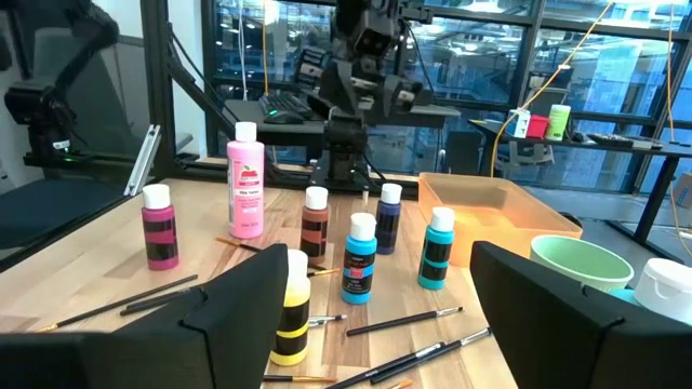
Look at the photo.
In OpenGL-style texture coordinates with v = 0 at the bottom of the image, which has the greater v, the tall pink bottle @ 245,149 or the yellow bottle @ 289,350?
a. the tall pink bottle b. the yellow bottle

a

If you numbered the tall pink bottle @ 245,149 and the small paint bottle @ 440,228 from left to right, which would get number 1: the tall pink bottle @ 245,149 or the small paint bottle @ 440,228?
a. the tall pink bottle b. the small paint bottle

a

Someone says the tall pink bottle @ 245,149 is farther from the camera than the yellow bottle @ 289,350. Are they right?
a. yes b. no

a

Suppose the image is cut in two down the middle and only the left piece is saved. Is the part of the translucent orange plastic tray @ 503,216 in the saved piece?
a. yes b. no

b

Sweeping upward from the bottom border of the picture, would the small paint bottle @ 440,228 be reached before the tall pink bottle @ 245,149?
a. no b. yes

b

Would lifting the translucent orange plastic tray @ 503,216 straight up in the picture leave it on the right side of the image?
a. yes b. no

a

